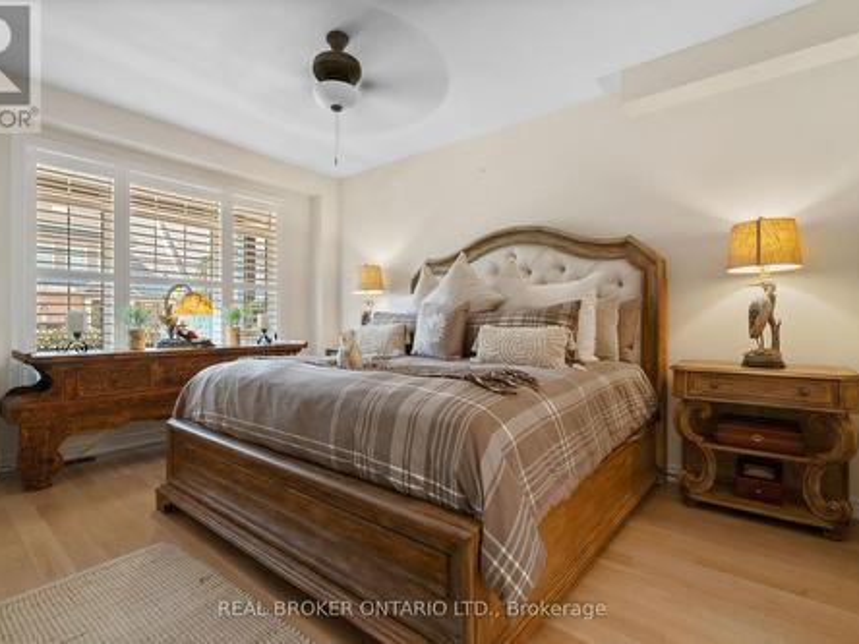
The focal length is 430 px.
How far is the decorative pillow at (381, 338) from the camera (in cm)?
307.0
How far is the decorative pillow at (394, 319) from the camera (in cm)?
333.2
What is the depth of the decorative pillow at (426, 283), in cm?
361.1
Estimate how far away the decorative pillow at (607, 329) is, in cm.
259.6
